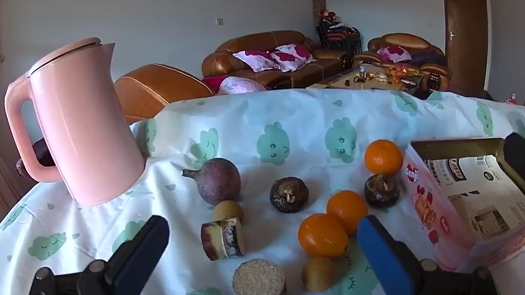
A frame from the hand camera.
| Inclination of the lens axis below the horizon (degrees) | 30 |
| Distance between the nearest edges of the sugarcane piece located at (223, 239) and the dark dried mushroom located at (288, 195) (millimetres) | 48 |
